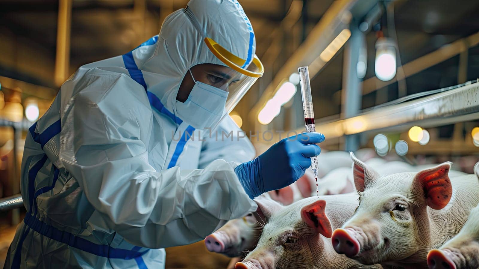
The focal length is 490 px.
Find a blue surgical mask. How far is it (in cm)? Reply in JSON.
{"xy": [202, 105], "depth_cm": 93.0}
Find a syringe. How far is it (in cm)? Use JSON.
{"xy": [308, 113], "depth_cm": 88.5}
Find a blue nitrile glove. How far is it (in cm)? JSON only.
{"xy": [280, 164], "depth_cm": 80.2}
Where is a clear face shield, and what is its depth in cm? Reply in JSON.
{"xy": [233, 75], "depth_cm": 92.4}
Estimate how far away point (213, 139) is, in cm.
108.9
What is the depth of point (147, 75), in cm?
91.7
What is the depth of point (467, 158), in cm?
79.2
